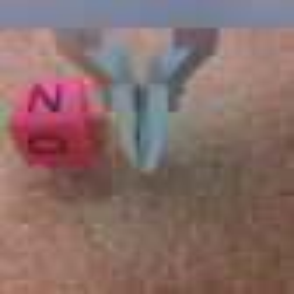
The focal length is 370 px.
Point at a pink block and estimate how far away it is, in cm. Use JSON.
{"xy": [54, 120], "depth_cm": 18.4}
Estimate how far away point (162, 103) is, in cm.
14.8
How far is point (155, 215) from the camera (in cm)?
18.7
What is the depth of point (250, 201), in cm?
18.9
